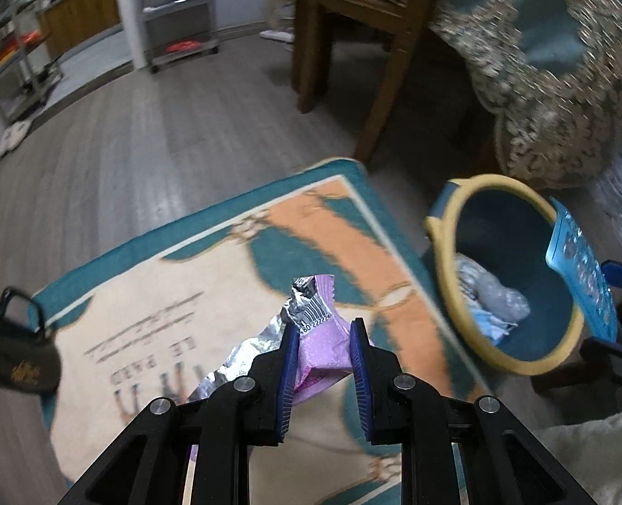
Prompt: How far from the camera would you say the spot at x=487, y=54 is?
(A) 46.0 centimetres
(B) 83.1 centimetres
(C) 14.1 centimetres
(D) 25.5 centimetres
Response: (D) 25.5 centimetres

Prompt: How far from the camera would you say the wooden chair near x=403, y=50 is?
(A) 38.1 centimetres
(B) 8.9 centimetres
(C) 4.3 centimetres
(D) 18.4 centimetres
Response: (A) 38.1 centimetres

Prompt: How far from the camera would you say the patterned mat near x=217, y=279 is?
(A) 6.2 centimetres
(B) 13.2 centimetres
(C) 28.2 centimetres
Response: (C) 28.2 centimetres

